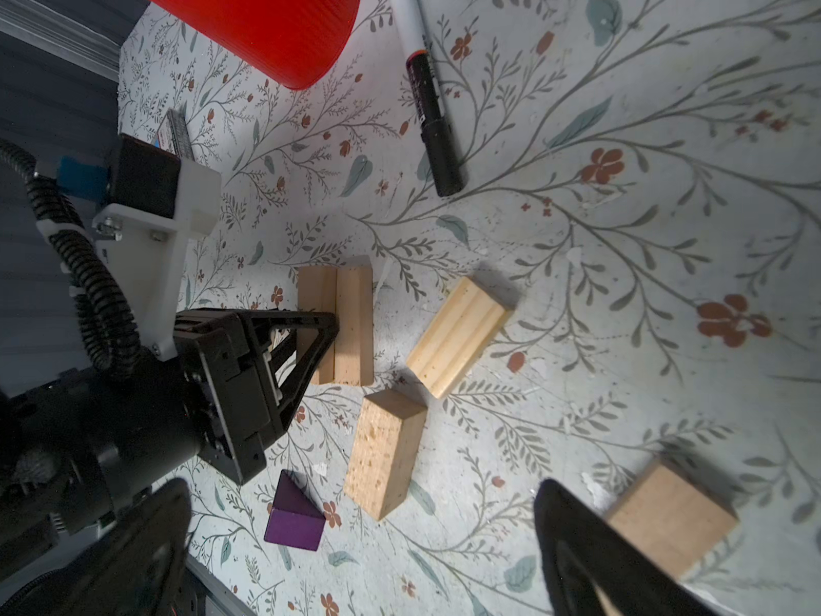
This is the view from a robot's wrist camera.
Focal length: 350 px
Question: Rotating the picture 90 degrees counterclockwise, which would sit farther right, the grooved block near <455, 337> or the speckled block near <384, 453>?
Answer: the speckled block

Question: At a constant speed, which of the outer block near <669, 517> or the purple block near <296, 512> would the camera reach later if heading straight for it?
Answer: the purple block

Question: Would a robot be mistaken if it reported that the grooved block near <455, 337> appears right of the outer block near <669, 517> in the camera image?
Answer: yes

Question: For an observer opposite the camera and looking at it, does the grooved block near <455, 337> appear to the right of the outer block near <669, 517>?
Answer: yes

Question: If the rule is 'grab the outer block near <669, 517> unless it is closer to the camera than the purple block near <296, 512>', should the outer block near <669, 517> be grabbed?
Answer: no

